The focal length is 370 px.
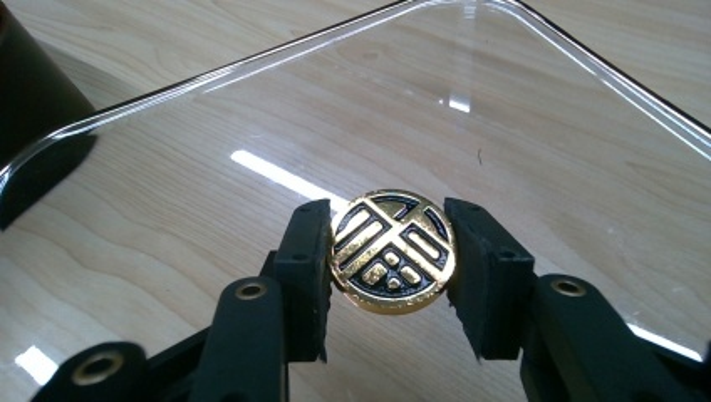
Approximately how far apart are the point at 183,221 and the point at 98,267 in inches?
1.63

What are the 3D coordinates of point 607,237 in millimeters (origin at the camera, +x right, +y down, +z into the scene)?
(115, 17, 165)

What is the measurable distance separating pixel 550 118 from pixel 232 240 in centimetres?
18.2

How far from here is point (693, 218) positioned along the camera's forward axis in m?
0.168

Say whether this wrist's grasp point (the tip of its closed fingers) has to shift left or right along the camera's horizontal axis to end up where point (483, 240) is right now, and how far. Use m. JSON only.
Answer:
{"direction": "right", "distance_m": 0.018}

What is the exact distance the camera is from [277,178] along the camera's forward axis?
187mm

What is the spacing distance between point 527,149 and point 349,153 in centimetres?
9.4

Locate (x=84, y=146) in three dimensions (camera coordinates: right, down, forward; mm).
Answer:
(-147, -30, 197)

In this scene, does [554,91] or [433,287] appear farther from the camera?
[554,91]

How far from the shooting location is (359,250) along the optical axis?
0.297ft

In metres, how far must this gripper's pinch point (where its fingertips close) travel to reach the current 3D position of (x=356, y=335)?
0.059

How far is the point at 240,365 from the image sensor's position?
0.167 ft

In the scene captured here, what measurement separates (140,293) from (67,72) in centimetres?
17.6

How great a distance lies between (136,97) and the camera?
22.3cm

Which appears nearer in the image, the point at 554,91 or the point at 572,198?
the point at 572,198

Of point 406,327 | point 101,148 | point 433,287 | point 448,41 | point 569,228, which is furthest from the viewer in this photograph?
point 448,41

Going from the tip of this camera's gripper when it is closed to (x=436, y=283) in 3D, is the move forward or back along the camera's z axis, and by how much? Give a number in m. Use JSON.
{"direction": "back", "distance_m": 0.028}

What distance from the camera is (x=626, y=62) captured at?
0.224 metres

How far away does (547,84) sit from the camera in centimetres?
21.6

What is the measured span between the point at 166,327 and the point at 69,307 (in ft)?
0.152

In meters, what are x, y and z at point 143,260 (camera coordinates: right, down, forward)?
(-0.097, 0.027, 0.166)

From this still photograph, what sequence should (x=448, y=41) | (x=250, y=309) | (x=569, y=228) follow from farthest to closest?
(x=448, y=41) > (x=569, y=228) > (x=250, y=309)

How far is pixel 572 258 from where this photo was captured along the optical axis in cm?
16.0

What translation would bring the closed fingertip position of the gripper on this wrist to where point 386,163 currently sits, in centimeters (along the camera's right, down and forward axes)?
(0.8, -2.6, 7.8)

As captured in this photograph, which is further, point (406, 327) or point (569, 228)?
point (569, 228)

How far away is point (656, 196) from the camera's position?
0.573ft
